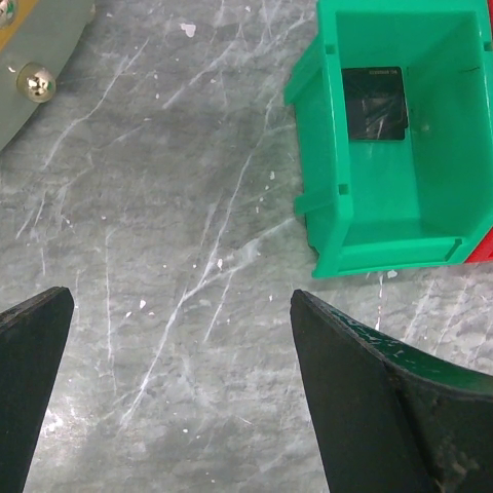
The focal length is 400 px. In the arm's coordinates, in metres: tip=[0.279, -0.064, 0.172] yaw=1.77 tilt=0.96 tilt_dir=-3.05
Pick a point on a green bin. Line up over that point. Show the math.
Green bin: at (413, 197)
Spot straight below the gripper: (171, 291)
Gap right in the image: about 0.202 m
Gap up in the image: about 0.077 m
Image right, in the arm's axes = (cos(yaw), sin(yaw)) = (cos(1.77), sin(1.77)) = (-0.198, 0.980)
Image up, in the arm's axes = (-sin(yaw), cos(yaw)) = (-0.980, -0.198)
Move = gap right * image right + gap up * image up = 0.202 * (-0.198, 0.980) + 0.077 * (-0.980, -0.198) = (-0.115, 0.183) m
Goal = tip + move = (0.279, -0.064) + (-0.115, 0.183) = (0.164, 0.119) m
Distance to move = sqrt((-0.115)^2 + 0.183^2) = 0.216 m
Already lined up (within 0.02 m)? 0.216 >= 0.02, so no
